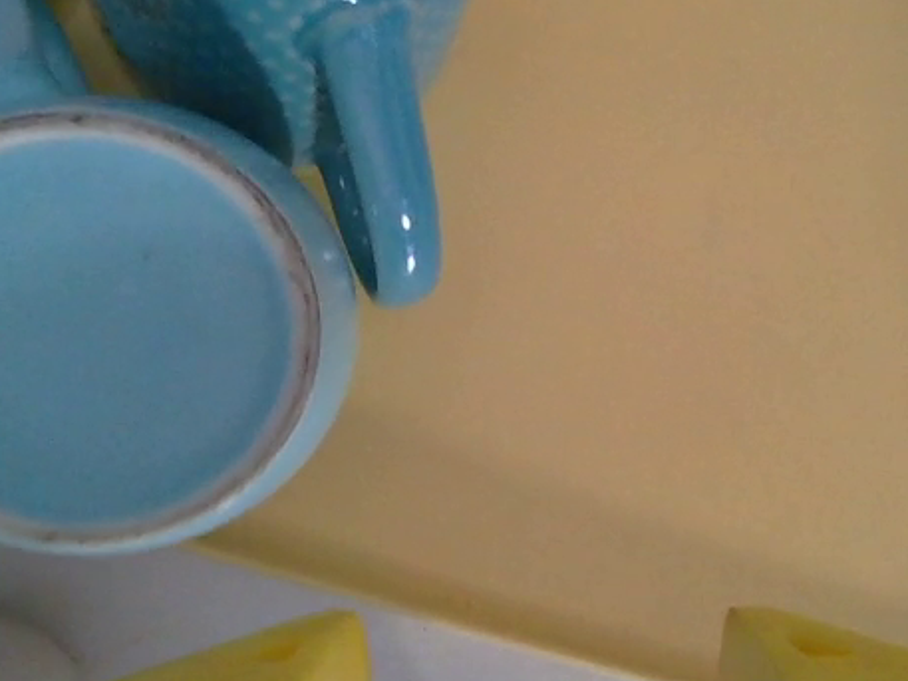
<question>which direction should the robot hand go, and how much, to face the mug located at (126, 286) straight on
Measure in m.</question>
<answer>To center the mug located at (126, 286) on the tool axis, the gripper moves 0.055 m left and 0.036 m up.</answer>
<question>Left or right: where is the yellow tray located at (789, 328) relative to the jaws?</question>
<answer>Measured against the claw, the yellow tray lies right.</answer>
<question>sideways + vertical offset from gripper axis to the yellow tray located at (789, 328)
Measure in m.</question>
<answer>Aligning the claw with the yellow tray located at (789, 328) in the tool frame takes 0.082 m right and 0.031 m down.</answer>
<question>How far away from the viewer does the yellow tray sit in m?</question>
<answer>The yellow tray lies at roughly 0.257 m from the camera.</answer>
